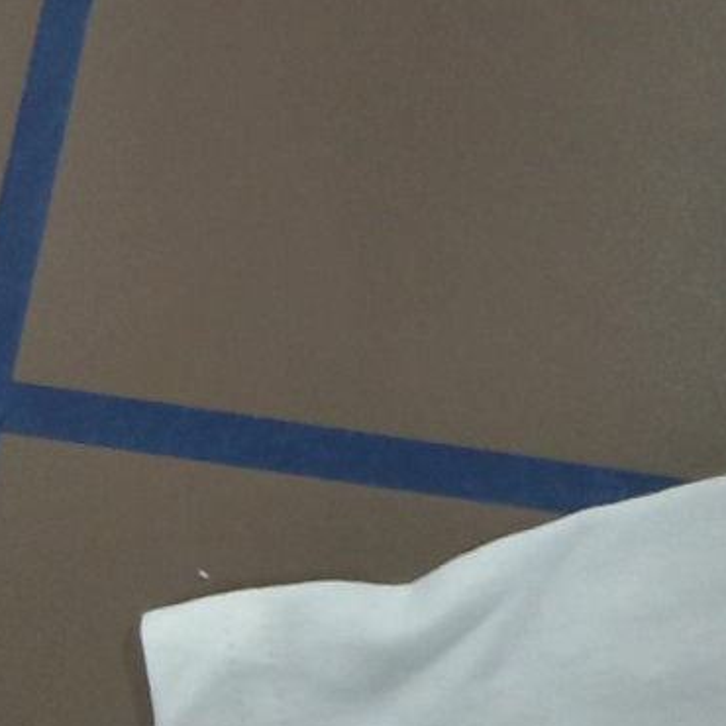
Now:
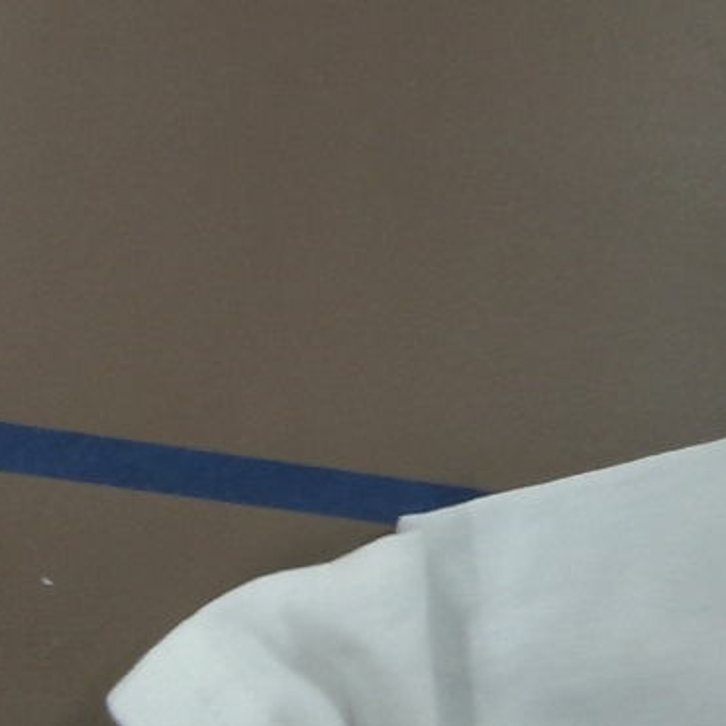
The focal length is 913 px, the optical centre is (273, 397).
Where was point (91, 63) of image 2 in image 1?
[224, 13]
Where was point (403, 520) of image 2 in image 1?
[580, 505]
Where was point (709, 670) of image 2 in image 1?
out of view
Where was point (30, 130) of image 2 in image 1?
[162, 85]
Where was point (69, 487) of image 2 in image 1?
[220, 470]
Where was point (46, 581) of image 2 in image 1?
[202, 574]
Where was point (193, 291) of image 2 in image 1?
[343, 258]
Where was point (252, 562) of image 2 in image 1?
[418, 550]
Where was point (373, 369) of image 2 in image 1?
[540, 342]
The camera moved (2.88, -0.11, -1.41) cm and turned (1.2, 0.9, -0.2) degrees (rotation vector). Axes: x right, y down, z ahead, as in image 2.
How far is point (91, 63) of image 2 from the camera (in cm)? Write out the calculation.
Same point in image 1: (224, 13)
Lens distortion: small
With the camera's turn undone = (224, 13) rotated by (-1.2, -0.9, 0.2) degrees = (211, 35)
Parallax in x = 211 - 91 = 120 px
Pixels from centre = 211 - 273 = -62 px
Depth = (focal length * move right - pixels from centre * move ahead) / parallax = (913 * 2.88 - (-62) * (-1.41)) / 120 = (2629.44 - 87.42) / 120 = 2542.02 / 120 = 21.2 cm
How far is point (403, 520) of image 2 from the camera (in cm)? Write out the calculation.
Same point in image 1: (580, 505)
Lens distortion: small
With the camera's turn undone = (580, 505) rotated by (-1.2, -0.9, 0.2) degrees = (565, 525)
Parallax in x = 565 - 403 = 162 px
Pixels from centre = 565 - 273 = 292 px
Depth = (focal length * move right - pixels from centre * move ahead) / parallax = (913 * 2.88 - 292 * (-1.41)) / 162 = (2629.44 - (-411.72)) / 162 = 3041.16 / 162 = 18.8 cm
